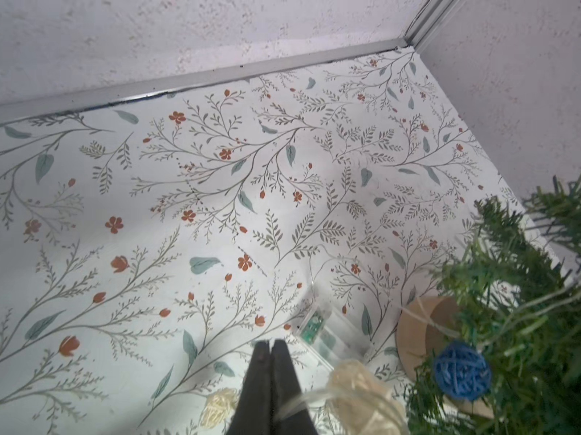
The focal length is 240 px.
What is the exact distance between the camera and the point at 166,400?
0.211 m

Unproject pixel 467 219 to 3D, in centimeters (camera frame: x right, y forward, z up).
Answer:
(26.6, 38.4, -0.3)

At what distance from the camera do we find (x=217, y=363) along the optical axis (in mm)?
231

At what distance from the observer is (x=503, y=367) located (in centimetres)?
15.4

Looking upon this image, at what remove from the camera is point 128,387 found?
0.675ft

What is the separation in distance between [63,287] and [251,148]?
23.5cm

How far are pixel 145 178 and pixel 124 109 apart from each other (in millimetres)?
89

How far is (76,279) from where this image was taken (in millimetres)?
216

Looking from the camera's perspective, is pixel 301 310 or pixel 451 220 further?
pixel 451 220

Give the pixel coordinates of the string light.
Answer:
(306, 396)

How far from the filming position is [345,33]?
16.45 inches

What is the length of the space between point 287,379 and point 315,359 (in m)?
0.213

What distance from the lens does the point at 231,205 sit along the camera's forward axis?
0.281 m

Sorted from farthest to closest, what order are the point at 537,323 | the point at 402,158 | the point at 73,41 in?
the point at 402,158 → the point at 73,41 → the point at 537,323

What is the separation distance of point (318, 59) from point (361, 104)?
10.4 centimetres

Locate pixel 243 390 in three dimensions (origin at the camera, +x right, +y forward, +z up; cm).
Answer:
(-1.3, 6.6, -4.4)

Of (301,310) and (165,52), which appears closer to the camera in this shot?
(301,310)

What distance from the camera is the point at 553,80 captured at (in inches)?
17.25
